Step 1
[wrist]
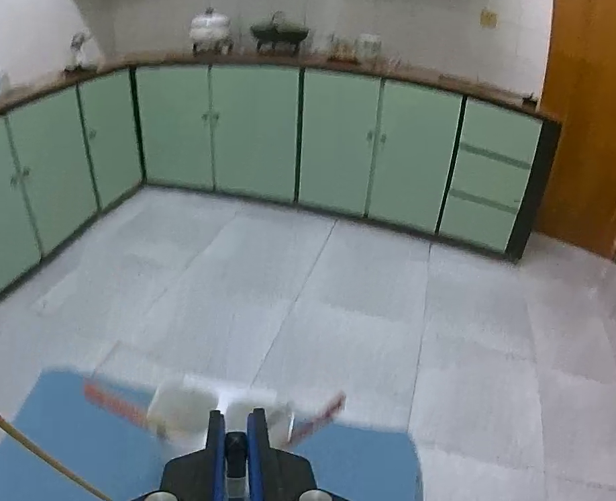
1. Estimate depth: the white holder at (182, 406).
0.41m
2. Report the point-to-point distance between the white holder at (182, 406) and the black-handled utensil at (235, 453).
0.34m
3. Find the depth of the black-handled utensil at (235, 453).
0.11m
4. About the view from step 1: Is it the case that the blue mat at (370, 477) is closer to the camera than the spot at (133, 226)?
yes
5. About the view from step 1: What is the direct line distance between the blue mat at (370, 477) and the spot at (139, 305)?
1.21m
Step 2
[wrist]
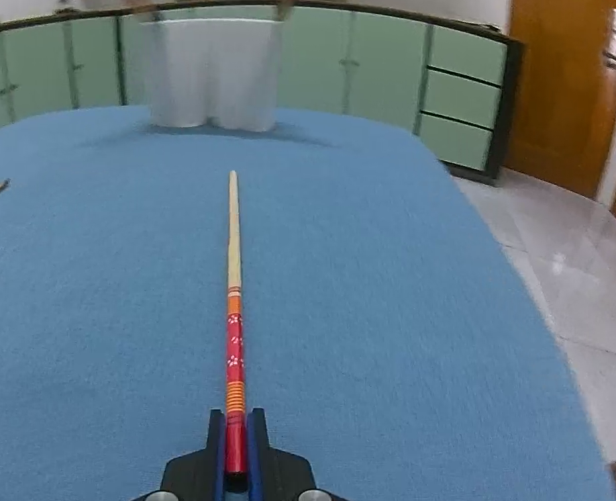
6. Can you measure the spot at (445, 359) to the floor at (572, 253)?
1.72m
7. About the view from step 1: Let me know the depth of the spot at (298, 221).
2.07m
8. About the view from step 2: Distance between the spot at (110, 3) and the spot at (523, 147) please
2.93m
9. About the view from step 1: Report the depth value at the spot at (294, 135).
1.95m
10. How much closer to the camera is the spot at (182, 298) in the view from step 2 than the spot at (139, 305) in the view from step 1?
1.27m
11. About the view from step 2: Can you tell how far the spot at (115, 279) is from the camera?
0.18m
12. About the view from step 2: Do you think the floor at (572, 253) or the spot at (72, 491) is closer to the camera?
the spot at (72, 491)
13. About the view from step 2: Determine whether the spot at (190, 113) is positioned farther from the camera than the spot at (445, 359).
yes
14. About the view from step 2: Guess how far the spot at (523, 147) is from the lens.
2.35m
